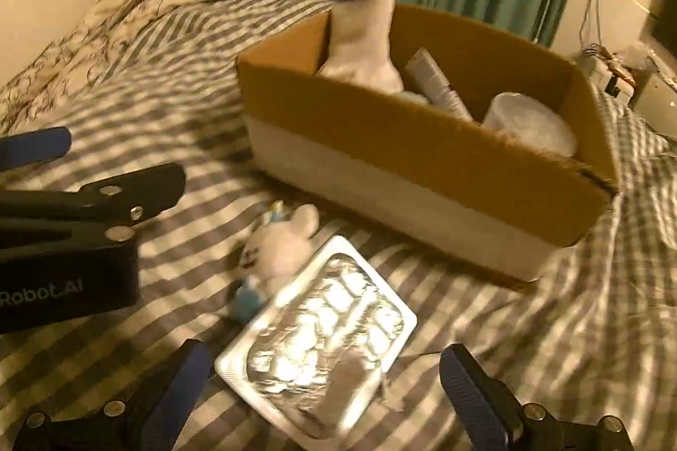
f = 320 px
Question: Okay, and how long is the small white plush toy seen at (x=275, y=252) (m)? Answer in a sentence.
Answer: The longest measurement of the small white plush toy seen at (x=275, y=252) is around 0.071 meters.

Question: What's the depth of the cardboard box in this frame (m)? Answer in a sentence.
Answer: In this image, the depth of the cardboard box is roughly 0.142 meters.

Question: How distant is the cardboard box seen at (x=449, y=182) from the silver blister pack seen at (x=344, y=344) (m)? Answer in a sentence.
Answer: The distance of the silver blister pack seen at (x=344, y=344) from the cardboard box seen at (x=449, y=182) is about 0.094 meters.

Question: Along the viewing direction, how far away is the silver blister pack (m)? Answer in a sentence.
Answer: The distance from the camera to the silver blister pack is 0.152 meters.

